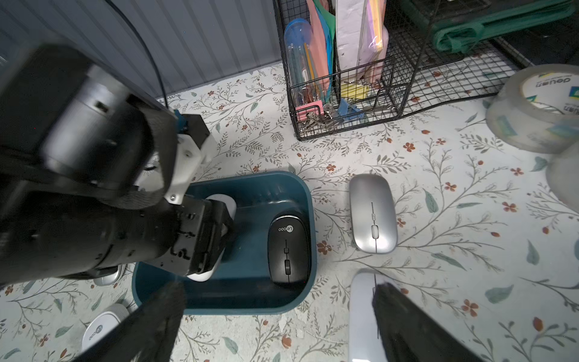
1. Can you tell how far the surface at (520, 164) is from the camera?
The scene depth at the surface at (520, 164) is 28 centimetres.
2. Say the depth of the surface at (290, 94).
The camera sees the surface at (290, 94) at a depth of 36 centimetres.
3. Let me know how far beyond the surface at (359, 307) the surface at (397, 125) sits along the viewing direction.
The distance from the camera to the surface at (397, 125) exceeds that to the surface at (359, 307) by 13 centimetres.
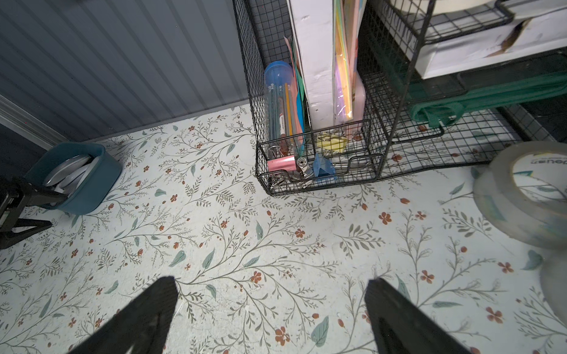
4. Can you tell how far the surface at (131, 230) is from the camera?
The scene depth at the surface at (131, 230) is 41 centimetres.
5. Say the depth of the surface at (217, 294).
The camera sees the surface at (217, 294) at a depth of 31 centimetres.
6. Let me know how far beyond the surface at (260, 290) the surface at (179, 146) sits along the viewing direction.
The distance from the camera to the surface at (179, 146) exceeds that to the surface at (260, 290) by 20 centimetres.
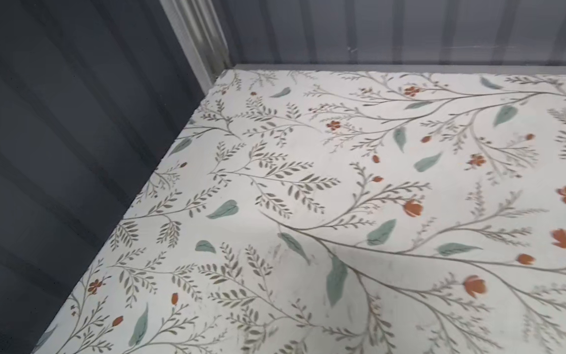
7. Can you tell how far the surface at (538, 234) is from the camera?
The scene depth at the surface at (538, 234) is 24 centimetres.
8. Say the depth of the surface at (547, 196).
The camera sees the surface at (547, 196) at a depth of 25 centimetres.
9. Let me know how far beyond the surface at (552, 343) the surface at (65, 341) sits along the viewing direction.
The distance from the camera to the surface at (65, 341) exceeds that to the surface at (552, 343) by 9 centimetres.
